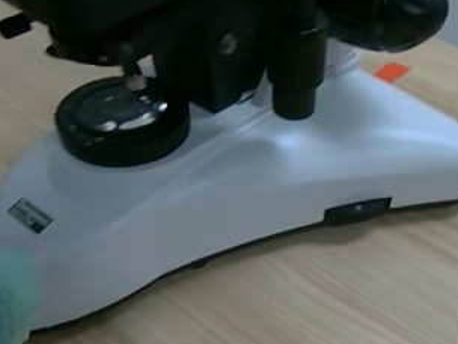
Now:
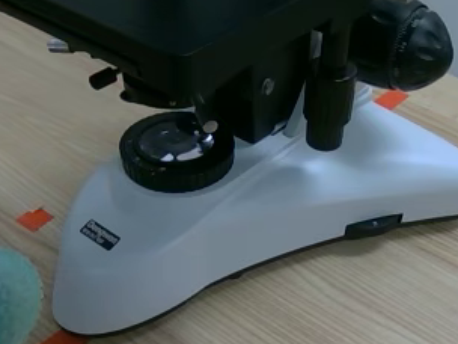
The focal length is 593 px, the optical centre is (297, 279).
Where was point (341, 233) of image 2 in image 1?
[319, 218]
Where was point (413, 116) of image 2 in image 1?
[413, 91]
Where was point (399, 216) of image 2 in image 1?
[388, 200]
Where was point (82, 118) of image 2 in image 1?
[46, 90]
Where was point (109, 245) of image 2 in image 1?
[39, 227]
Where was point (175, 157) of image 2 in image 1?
[117, 126]
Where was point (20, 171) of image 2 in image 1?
out of view
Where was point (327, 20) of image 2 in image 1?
out of view
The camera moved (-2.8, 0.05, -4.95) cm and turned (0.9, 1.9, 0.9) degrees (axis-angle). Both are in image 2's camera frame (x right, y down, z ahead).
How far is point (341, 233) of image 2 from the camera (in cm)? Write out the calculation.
Same point in image 1: (319, 218)
Lens distortion: small
Without the rotation = (319, 218) rotated by (-0.9, -1.9, -0.9) degrees = (298, 227)
Parallax in x = 298 - 341 = -43 px
Pixels from centre = 298 - 297 = 1 px
Depth = (focal length * move right - pixels from centre * move ahead) / parallax = (593 * (-2.8) - 1 * (-4.95)) / (-43) = (-1660.4 - (-4.95)) / (-43) = -1655.45 / (-43) = 38.5 cm
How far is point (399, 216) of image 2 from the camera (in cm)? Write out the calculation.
Same point in image 1: (388, 200)
Lens distortion: small
Without the rotation = (388, 200) rotated by (-0.9, -1.9, -0.9) degrees = (367, 209)
Parallax in x = 367 - 399 = -32 px
Pixels from centre = 367 - 297 = 70 px
Depth = (focal length * move right - pixels from centre * move ahead) / parallax = (593 * (-2.8) - 70 * (-4.95)) / (-32) = (-1660.4 - (-346.5)) / (-32) = -1313.9 / (-32) = 41.1 cm
